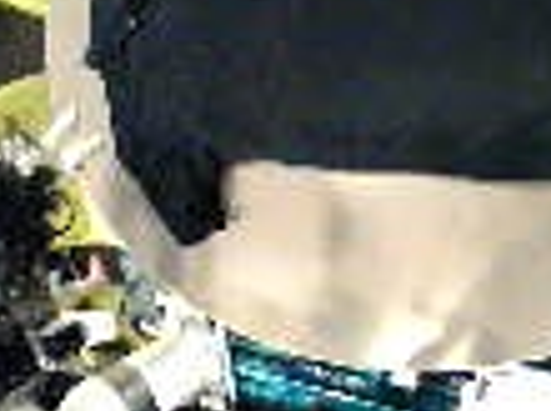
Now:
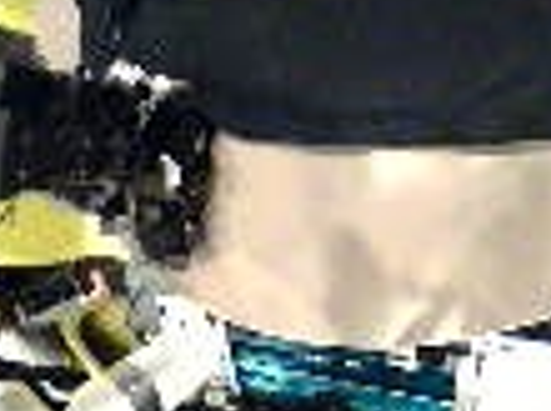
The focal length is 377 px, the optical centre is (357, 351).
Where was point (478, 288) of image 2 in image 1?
[490, 320]
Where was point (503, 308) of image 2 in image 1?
[514, 342]
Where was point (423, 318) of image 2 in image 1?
[430, 346]
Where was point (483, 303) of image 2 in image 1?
[494, 335]
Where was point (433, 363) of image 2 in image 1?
[436, 383]
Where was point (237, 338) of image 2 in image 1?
[237, 343]
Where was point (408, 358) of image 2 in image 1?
[410, 379]
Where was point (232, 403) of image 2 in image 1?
[229, 409]
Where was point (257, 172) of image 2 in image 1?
[266, 187]
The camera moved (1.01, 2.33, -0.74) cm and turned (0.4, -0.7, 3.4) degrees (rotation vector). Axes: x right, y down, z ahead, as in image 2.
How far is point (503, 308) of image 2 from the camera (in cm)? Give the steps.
In image 1: (514, 342)
Lens distortion: too large to triangulate
Depth by eye ≈ 29.3 cm
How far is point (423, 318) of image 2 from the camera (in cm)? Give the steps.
In image 1: (430, 346)
Lens distortion: small
Without the rotation = (430, 346) rotated by (-0.4, 0.7, -3.4) degrees = (434, 344)
Disparity in y = 344 - 318 = 26 px
Pixels from centre = 344 - 351 = -7 px
Depth = (focal length × move down - pixels from centre × move ahead) / disparity = (377 × 2.33 - (-7) × (-0.74)) / 26 = (878.41 - 5.18) / 26 = 873.23 / 26 = 33.6 cm
